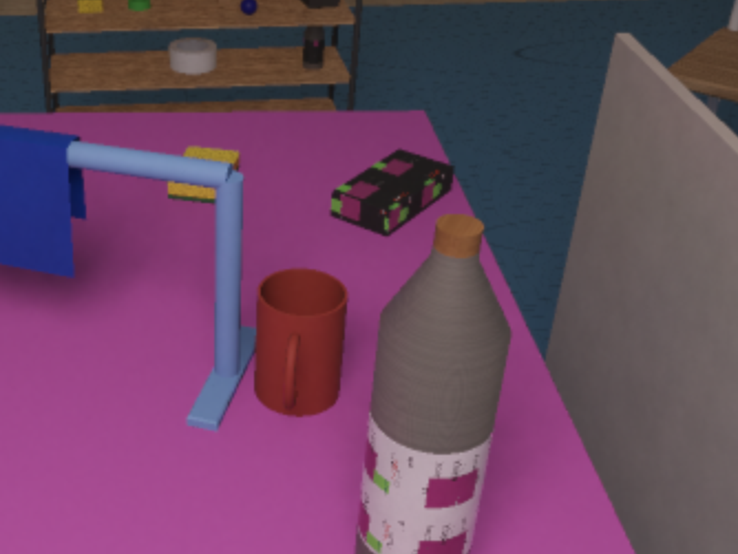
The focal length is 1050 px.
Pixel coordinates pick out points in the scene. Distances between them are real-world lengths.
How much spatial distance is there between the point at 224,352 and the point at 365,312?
0.208 meters

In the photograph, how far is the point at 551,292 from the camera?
2515 mm

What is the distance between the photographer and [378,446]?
75.9 centimetres

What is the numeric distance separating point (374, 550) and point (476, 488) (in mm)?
95

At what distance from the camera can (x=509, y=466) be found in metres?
0.966

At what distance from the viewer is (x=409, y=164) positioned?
139.2cm

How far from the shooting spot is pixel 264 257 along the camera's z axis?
1237 mm

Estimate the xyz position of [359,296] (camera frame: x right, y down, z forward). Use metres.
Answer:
(-0.012, 0.022, 1.181)

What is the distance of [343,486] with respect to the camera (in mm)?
922

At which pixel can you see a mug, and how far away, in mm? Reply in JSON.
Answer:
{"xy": [299, 341], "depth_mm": 937}

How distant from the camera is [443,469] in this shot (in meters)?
0.744

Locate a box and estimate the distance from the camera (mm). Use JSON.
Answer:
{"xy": [392, 193], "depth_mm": 1319}

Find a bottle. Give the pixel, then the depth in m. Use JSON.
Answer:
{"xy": [431, 422], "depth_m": 0.722}

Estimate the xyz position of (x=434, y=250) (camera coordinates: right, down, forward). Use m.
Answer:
(0.041, -0.017, 0.696)

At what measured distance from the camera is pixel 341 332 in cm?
97.3

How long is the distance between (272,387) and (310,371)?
0.139 ft
